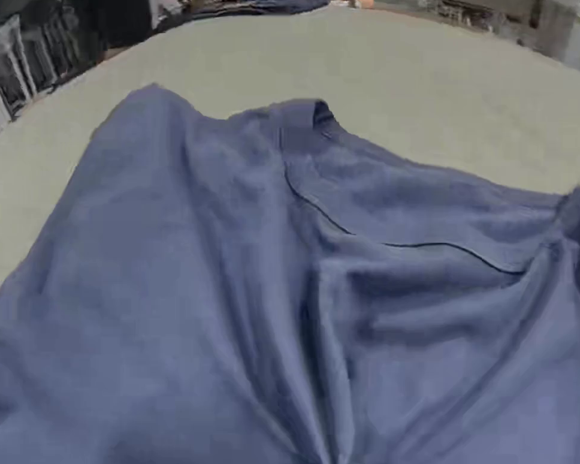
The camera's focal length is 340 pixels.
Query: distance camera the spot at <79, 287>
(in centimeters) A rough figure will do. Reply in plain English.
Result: From the lens, the spot at <79, 287> is about 17 cm away.
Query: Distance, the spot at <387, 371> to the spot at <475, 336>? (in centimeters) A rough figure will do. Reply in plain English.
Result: Straight-line distance, the spot at <387, 371> to the spot at <475, 336>: 5 cm.
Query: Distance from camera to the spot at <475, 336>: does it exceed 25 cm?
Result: nope
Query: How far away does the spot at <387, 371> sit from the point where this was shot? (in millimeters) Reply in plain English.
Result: The camera is separated from the spot at <387, 371> by 141 mm.
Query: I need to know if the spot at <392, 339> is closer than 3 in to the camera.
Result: nope
